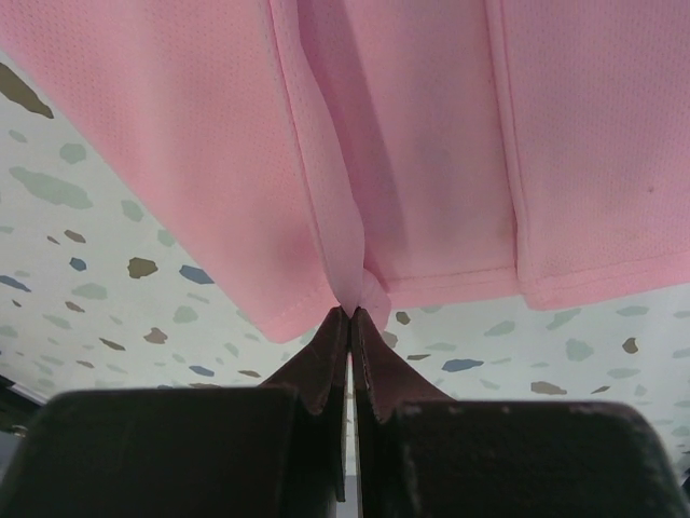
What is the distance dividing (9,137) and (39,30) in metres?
0.05

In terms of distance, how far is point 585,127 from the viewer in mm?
116

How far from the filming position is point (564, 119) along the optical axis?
0.377 ft

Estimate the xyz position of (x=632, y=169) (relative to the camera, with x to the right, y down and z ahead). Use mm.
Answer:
(83, -28, 124)

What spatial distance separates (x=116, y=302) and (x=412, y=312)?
148 millimetres

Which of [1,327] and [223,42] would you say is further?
[1,327]

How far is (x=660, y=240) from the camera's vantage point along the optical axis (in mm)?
141

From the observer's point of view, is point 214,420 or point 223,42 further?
point 223,42

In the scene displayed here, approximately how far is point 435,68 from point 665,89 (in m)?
0.06

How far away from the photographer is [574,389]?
22.9 cm

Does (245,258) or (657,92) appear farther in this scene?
(245,258)

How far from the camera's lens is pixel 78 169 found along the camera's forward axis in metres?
0.15

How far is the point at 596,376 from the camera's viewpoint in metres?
0.22

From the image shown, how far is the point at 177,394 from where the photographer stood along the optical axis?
3.4 cm

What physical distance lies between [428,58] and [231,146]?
2.45 inches

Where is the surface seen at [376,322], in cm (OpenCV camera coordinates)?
(1.0, 2.3, 17.6)

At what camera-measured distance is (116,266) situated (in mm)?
190

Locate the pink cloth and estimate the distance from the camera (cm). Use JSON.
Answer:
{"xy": [410, 162], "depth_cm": 13.1}
